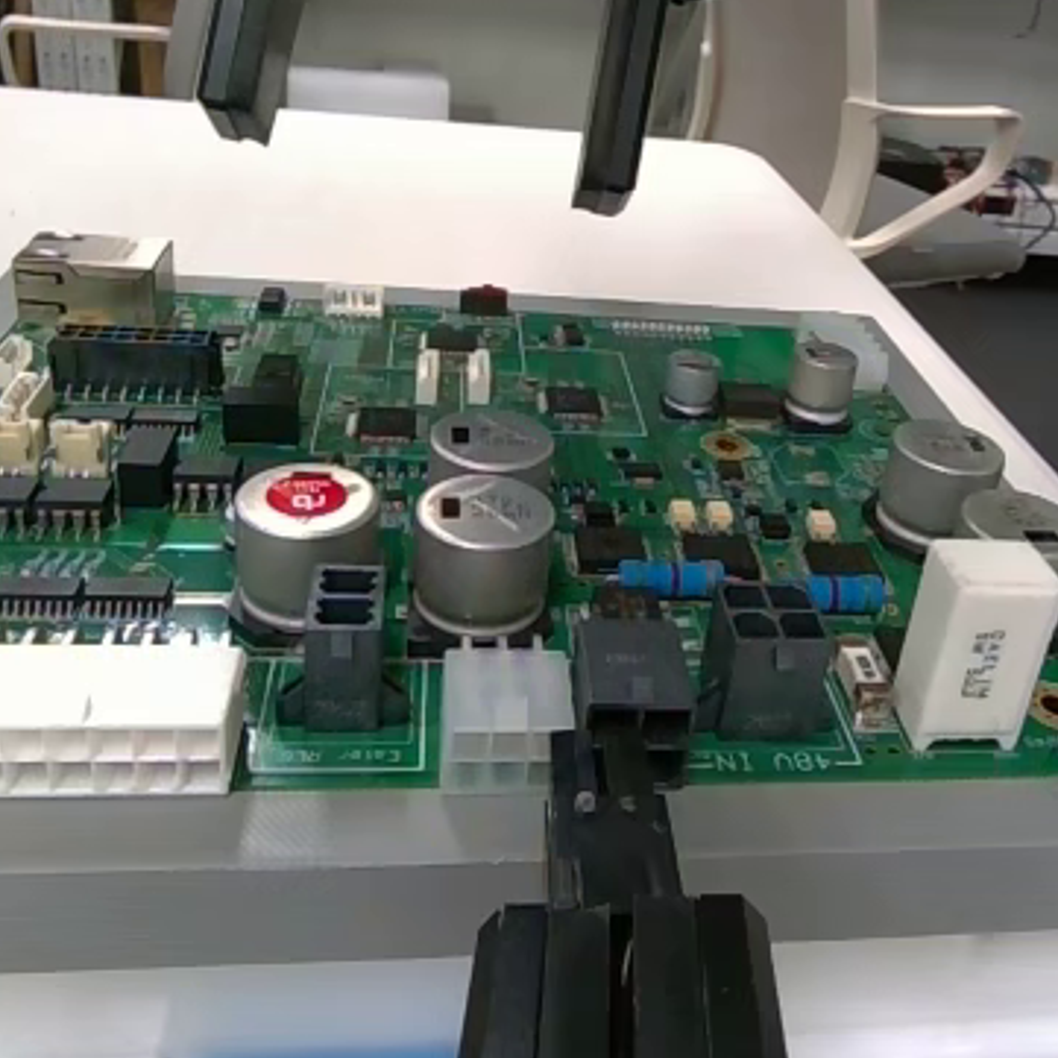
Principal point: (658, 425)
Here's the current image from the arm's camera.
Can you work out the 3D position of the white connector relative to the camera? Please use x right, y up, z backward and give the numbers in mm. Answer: (-17, -32, -125)
